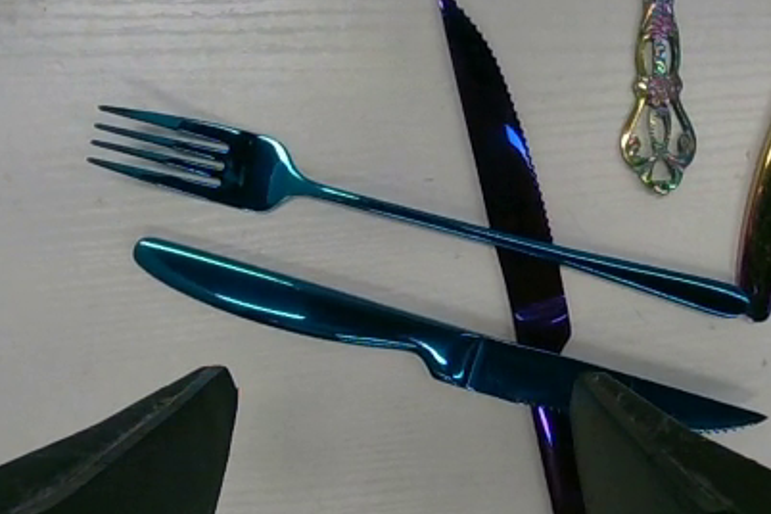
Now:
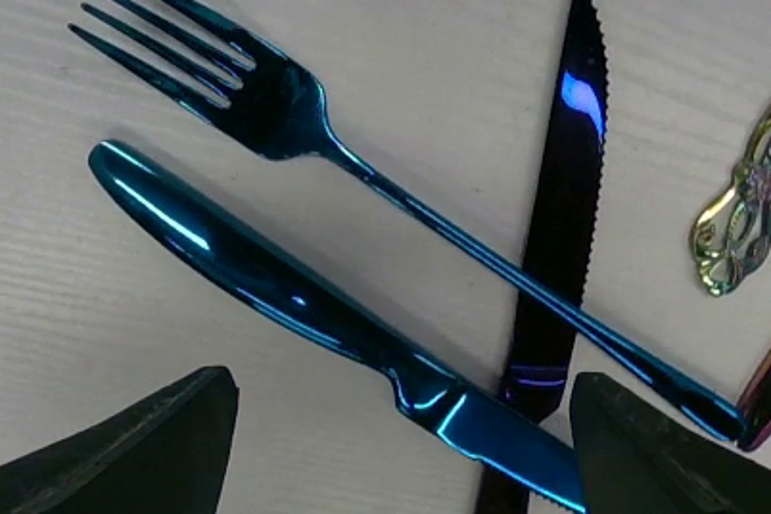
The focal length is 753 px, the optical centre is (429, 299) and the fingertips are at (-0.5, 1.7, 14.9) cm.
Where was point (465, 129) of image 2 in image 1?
[401, 137]
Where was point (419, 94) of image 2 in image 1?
[355, 124]
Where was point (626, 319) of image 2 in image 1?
[597, 240]
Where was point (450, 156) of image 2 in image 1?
[398, 161]
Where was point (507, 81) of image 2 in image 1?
[418, 90]
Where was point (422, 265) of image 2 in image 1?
[411, 255]
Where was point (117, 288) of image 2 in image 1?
[183, 346]
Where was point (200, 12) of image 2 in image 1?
[174, 122]
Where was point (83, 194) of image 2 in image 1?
[138, 285]
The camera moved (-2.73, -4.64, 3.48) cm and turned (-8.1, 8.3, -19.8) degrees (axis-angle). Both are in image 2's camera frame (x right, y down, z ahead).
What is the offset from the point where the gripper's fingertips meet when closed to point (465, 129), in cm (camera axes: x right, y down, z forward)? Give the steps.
Match in image 1: (401, 137)
Lens distortion: small
Corrected for the turn = (401, 137) rotated by (8.1, -8.3, 19.8) degrees = (368, 2)
Shift in y = 2 - 129 = -127 px
Pixels from centre = 2 - 299 = -297 px
Depth = (focal length * move down - pixels from centre * move ahead) / shift = (753 * (-4.64) - (-297) * 3.48) / (-127) = (-3493.92 - (-1033.56)) / (-127) = -2460.36 / (-127) = 19.4 cm
Right of the camera = (x - centre x) * depth / focal length = (465 - 429) * 19.4 / 753 = 0.9 cm
Down from the camera = (y - centre y) * depth / focal length = (129 - 299) * 19.4 / 753 = -4.4 cm
From the fingertips = (right, down, depth) - fingertips = (0.9, -4.4, 19.4) - (-0.5, 1.7, 14.9) = (1.4, -6.1, 4.5) cm
Would the fingertips close on that exact spot? no
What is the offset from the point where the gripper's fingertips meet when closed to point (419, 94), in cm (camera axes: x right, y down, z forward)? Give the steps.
Match in image 1: (355, 124)
Lens distortion: small
Corrected for the turn = (355, 124) rotated by (8.1, -8.3, 19.8) degrees = (326, -31)
Shift in y = -31 - 94 = -125 px
Pixels from centre = -31 - 299 = -330 px
Depth = (focal length * move down - pixels from centre * move ahead) / shift = (753 * (-4.64) - (-330) * 3.48) / (-125) = (-3493.92 - (-1148.4)) / (-125) = -2345.52 / (-125) = 18.8 cm
Right of the camera = (x - centre x) * depth / focal length = (419 - 429) * 18.8 / 753 = -0.2 cm
Down from the camera = (y - centre y) * depth / focal length = (94 - 299) * 18.8 / 753 = -5.1 cm
From the fingertips = (right, down, depth) - fingertips = (-0.2, -5.1, 18.8) - (-0.5, 1.7, 14.9) = (0.3, -6.8, 3.9) cm
Would the fingertips close on that exact spot? no
